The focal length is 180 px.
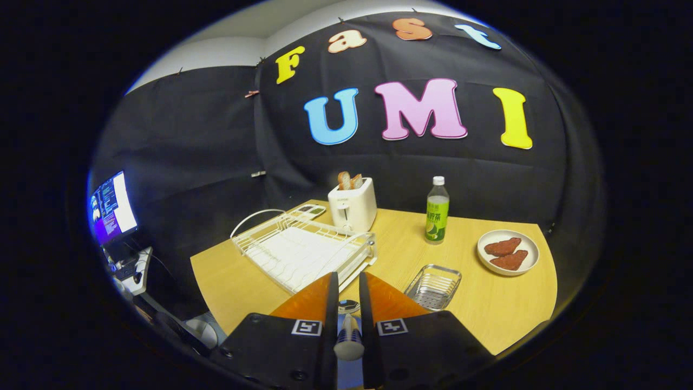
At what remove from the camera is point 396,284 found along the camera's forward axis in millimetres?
356

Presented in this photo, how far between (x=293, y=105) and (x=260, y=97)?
40.2 cm

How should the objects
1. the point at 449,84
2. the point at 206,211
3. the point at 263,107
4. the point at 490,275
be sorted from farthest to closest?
1. the point at 263,107
2. the point at 206,211
3. the point at 449,84
4. the point at 490,275

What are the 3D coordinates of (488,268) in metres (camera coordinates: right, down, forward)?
(0.336, 0.188, 0.309)

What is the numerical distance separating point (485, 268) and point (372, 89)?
0.848m

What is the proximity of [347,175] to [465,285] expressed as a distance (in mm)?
537

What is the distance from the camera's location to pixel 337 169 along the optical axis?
878mm

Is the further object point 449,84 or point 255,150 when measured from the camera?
point 255,150

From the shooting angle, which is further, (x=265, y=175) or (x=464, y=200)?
(x=265, y=175)

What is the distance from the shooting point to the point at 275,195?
1140 mm

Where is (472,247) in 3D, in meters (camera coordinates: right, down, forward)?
(0.346, 0.148, 0.407)

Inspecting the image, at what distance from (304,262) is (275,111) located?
103.6cm

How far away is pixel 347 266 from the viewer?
0.390m

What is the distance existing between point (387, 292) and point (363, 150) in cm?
74.5

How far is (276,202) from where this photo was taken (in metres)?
1.157

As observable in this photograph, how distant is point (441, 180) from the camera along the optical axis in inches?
15.99

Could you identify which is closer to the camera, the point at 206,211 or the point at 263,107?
the point at 206,211

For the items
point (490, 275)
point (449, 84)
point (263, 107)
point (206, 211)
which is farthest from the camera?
point (263, 107)

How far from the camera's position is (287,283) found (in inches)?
15.13

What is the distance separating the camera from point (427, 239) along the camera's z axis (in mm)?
481

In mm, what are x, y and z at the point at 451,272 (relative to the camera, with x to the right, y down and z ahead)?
(179, 144, 259)

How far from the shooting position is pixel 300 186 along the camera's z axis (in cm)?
105.4

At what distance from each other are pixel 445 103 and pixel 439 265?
2.137 feet
